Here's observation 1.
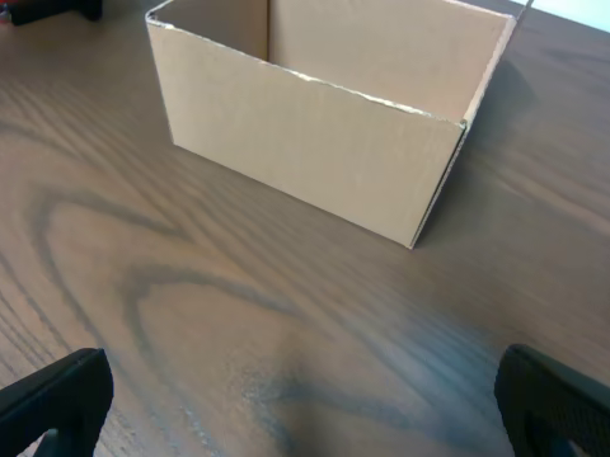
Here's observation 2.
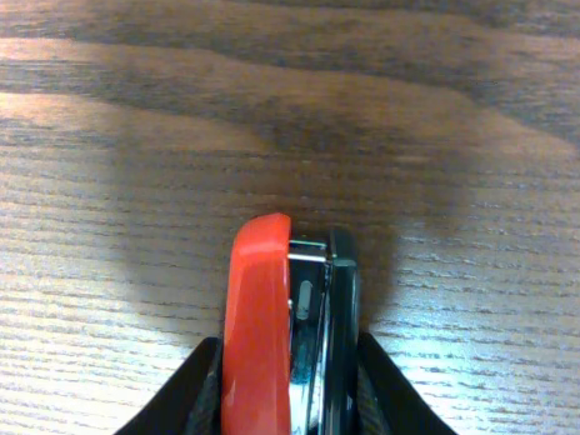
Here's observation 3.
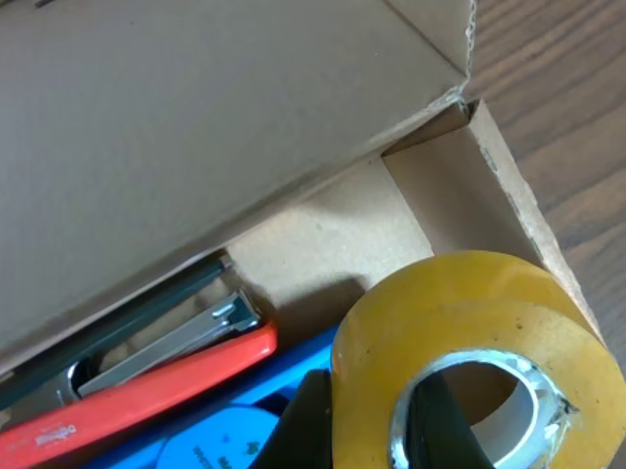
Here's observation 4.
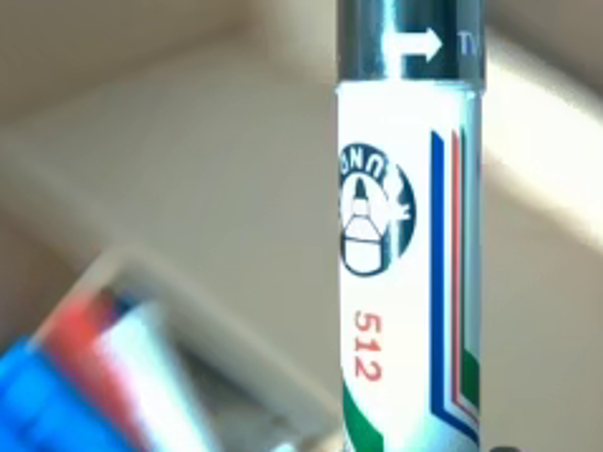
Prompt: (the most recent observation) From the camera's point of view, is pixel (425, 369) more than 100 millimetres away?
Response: no

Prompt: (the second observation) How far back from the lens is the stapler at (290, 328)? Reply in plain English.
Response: The depth is 78 millimetres.

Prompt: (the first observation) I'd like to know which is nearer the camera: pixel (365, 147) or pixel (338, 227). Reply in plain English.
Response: Pixel (365, 147) is the nearer one.

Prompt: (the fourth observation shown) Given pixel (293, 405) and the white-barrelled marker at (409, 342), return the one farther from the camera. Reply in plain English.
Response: Pixel (293, 405) is the farther one.

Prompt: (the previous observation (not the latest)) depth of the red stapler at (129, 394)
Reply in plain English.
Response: About 169 millimetres.

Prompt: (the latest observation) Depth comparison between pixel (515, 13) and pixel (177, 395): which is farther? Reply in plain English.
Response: Pixel (515, 13) lies farther out.

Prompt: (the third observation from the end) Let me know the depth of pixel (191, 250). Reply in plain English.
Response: Approximately 94 millimetres.

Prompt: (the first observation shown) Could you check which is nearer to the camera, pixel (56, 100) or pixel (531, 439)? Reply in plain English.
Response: Pixel (531, 439) sits closer.

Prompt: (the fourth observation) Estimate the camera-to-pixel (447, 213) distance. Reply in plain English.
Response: About 72 millimetres from the camera.

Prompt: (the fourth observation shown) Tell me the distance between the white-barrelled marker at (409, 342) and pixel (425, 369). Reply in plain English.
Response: I'd say 3 millimetres.

